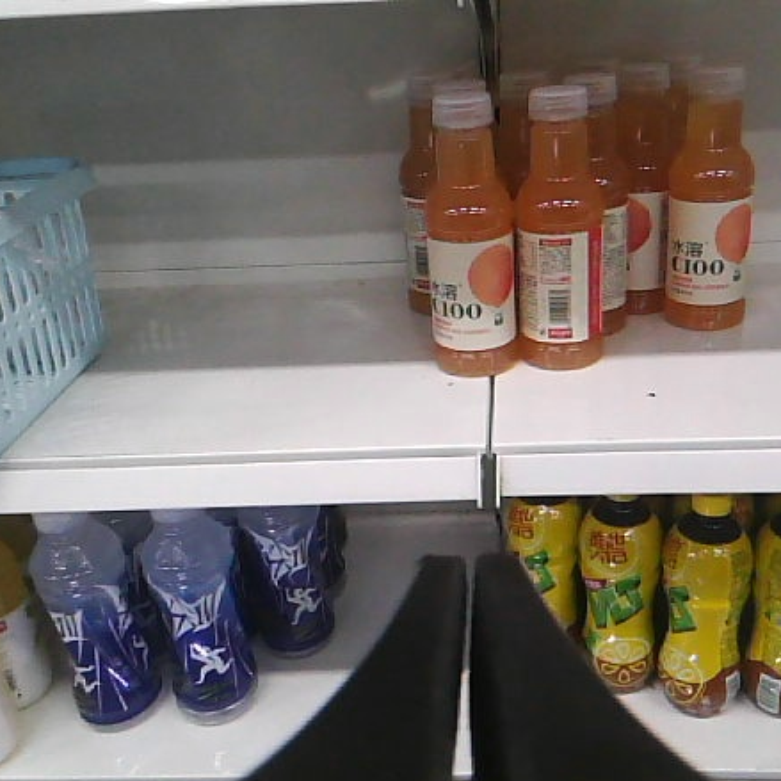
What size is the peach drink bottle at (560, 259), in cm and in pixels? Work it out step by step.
Physical span ≈ 19.7 cm
Opposite edges: (560, 86), (560, 369)
Span in pixels = 369 − 86 = 283 px
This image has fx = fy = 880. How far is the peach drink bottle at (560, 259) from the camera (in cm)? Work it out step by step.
Depth = focal length × physical span / span in pixels = 880 × 19.7 / 283 = 61.3 cm
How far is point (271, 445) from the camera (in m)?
0.578
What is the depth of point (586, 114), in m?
0.594
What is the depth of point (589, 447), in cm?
55.5
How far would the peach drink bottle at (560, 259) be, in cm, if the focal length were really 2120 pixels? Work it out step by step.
Depth = focal length × physical span / span in pixels = 2120 × 19.7 / 283 = 147.6 cm
